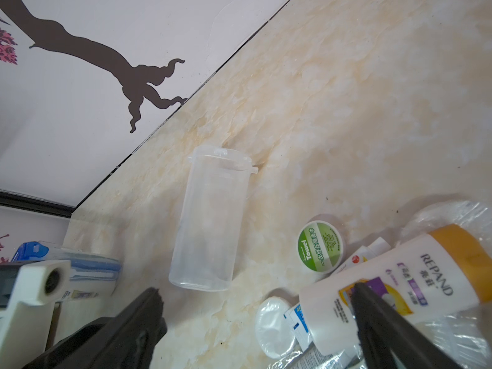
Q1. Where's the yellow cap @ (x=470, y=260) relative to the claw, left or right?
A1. Right.

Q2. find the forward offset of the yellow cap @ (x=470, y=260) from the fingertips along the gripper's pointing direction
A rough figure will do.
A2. ~3 centimeters.

